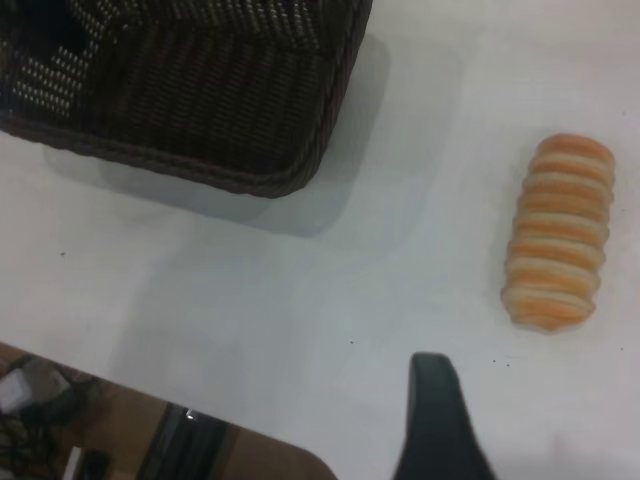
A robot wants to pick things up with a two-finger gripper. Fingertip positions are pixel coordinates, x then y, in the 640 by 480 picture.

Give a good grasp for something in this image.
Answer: [[496, 224], [620, 246]]

